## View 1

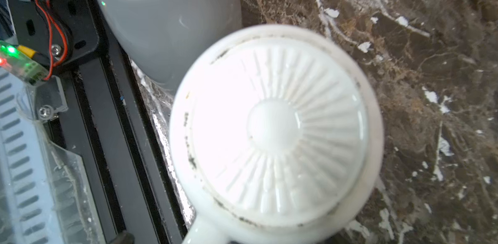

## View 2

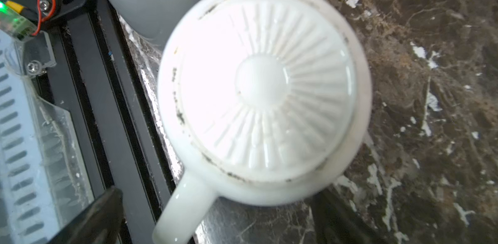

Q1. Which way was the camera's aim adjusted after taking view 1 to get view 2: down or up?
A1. Down

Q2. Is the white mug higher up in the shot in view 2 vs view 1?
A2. Yes

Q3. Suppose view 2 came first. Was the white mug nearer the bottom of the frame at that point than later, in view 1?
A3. No

